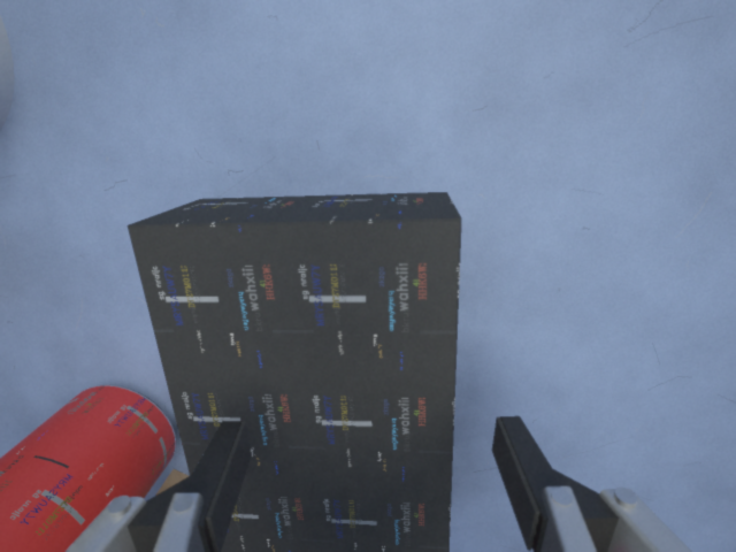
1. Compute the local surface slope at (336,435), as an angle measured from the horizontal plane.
0°
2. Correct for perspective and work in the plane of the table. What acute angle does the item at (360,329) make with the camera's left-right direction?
88°
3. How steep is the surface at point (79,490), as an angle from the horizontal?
90°
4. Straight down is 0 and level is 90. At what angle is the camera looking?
21°
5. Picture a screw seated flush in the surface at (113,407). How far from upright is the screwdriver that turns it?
90°
